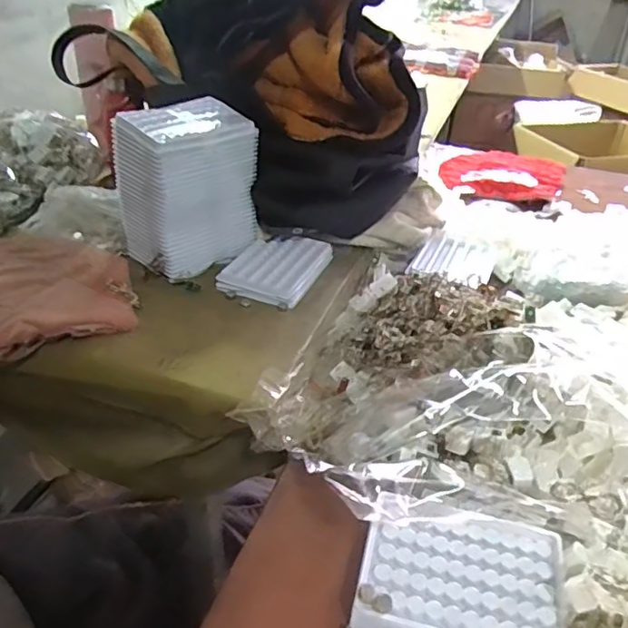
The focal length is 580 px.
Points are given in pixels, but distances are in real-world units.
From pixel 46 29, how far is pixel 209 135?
565mm

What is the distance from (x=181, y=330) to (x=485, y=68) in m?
2.448

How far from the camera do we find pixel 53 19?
3.216 ft

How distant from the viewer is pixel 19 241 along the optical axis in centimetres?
67.8

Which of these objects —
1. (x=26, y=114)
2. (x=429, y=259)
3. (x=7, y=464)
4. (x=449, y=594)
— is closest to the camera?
(x=449, y=594)

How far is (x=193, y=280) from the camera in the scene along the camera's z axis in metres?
0.636

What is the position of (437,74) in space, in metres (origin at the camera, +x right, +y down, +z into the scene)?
(0.327, -0.631, 1.543)

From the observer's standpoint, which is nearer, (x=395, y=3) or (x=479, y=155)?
(x=479, y=155)

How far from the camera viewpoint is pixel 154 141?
55.6 centimetres

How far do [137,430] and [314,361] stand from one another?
0.186 m

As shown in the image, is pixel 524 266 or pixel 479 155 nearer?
pixel 524 266

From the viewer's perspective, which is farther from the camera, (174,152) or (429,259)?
(429,259)

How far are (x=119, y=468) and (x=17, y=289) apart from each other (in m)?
0.207

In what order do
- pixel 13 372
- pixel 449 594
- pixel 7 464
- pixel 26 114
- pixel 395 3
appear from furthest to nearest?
pixel 395 3, pixel 7 464, pixel 26 114, pixel 13 372, pixel 449 594

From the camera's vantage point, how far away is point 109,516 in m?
0.818

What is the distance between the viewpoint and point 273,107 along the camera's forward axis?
2.140 ft

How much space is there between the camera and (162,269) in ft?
2.036

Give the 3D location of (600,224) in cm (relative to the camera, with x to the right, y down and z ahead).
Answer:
(43.8, -13.7, 89.4)

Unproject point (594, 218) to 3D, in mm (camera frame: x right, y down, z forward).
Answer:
(442, -151, 921)

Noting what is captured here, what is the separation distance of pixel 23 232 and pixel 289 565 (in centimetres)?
50.5

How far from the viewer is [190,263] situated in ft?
2.097

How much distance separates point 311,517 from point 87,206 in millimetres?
438

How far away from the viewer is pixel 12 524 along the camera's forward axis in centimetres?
76.3
